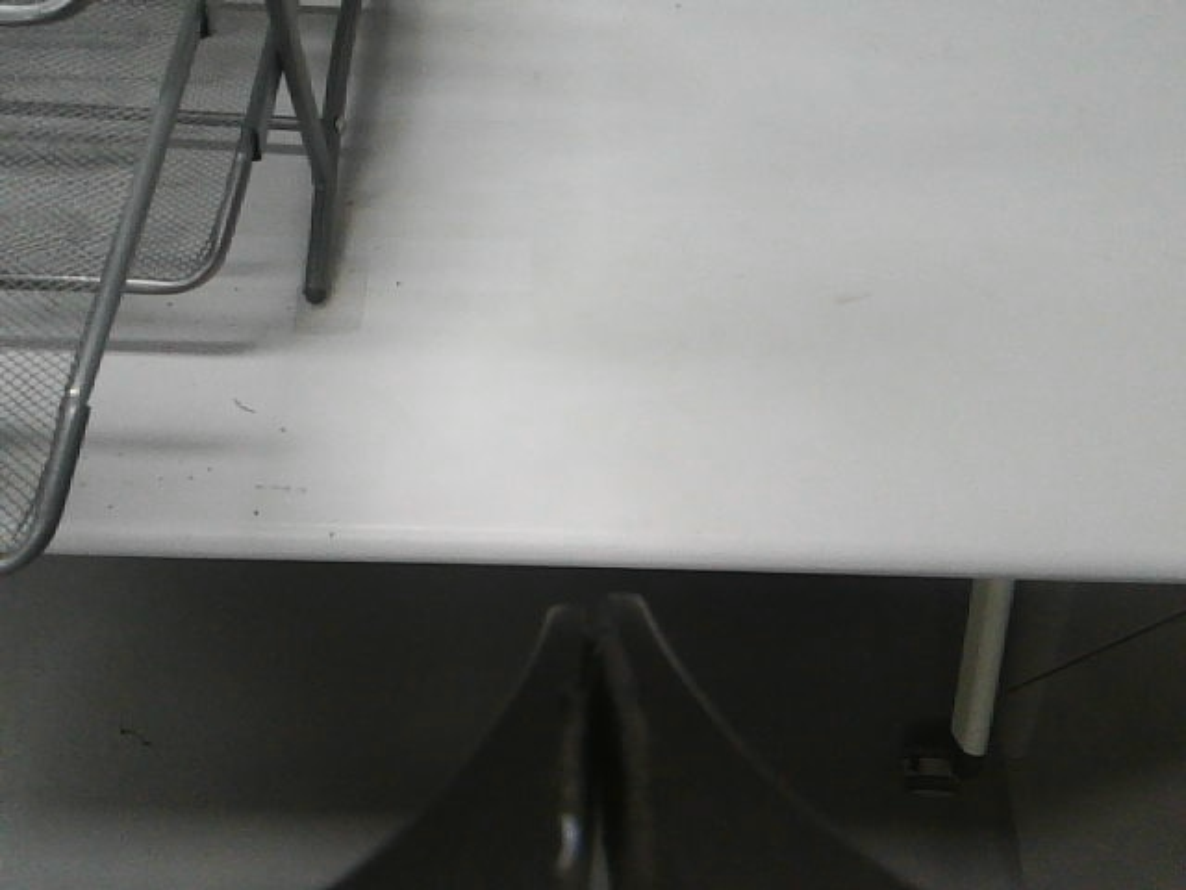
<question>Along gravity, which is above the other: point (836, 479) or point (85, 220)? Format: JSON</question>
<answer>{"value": "point (85, 220)"}</answer>
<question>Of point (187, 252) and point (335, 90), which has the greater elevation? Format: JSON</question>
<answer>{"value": "point (187, 252)"}</answer>
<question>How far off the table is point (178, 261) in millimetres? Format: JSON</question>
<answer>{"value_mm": 42}</answer>
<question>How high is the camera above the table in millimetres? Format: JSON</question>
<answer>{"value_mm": 348}</answer>
